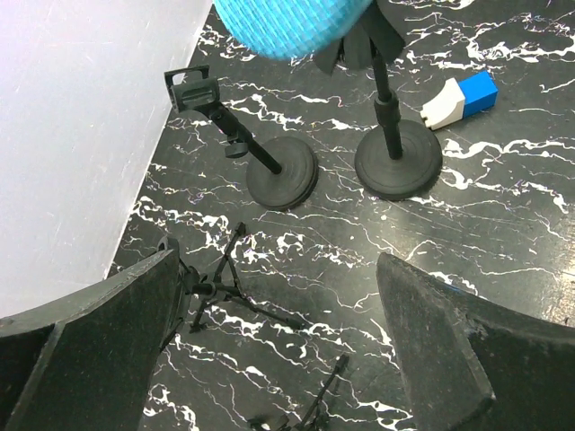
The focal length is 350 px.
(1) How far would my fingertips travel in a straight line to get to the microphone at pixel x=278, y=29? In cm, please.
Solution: 8.9 centimetres.
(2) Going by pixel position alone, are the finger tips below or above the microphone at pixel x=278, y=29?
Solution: Below.
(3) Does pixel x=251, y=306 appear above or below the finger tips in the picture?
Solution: Below.
